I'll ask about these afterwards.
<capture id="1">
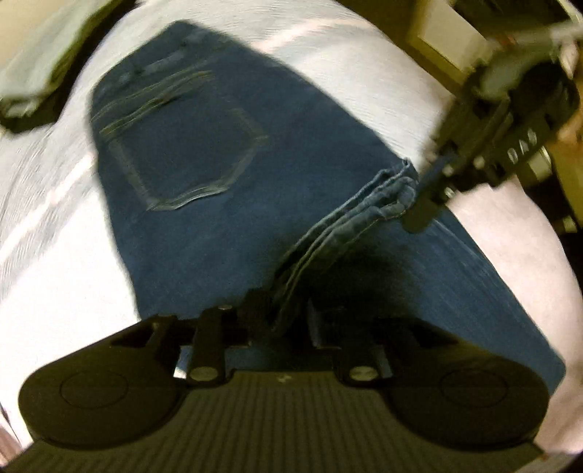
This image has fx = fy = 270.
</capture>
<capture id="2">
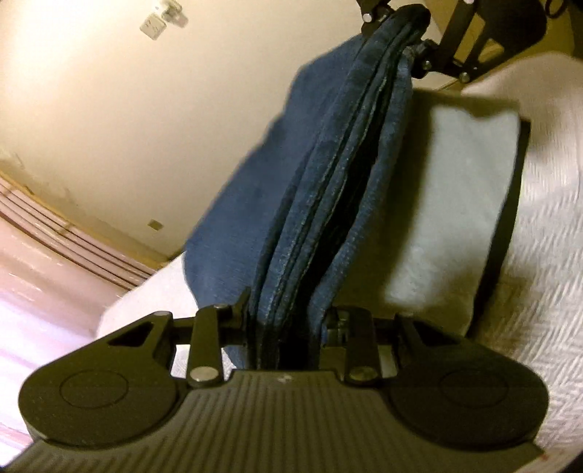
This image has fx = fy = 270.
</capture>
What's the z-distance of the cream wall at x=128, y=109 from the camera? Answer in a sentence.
The depth is 107.1 centimetres.
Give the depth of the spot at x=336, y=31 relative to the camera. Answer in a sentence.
It's about 85.0 centimetres away.
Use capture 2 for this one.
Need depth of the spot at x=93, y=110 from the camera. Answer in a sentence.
The depth is 103.2 centimetres.
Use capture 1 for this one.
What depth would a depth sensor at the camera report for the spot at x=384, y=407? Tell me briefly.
Depth: 5.1 centimetres.
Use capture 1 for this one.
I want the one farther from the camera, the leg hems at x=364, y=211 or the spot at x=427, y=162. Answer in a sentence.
The spot at x=427, y=162 is the more distant one.
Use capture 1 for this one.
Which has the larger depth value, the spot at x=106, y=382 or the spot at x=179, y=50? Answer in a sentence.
I think the spot at x=179, y=50.
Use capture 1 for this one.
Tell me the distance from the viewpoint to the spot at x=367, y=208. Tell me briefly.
Roughly 17.3 centimetres from the viewpoint.
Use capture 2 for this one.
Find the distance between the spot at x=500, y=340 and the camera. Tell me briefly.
Depth: 13.2 centimetres.
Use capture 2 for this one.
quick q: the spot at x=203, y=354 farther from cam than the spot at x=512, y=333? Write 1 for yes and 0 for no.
0
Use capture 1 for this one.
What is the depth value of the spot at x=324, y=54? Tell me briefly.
Estimated at 24.1 centimetres.
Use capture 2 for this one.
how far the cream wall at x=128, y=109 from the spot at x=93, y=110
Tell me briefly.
Best guess: 24.0 centimetres.
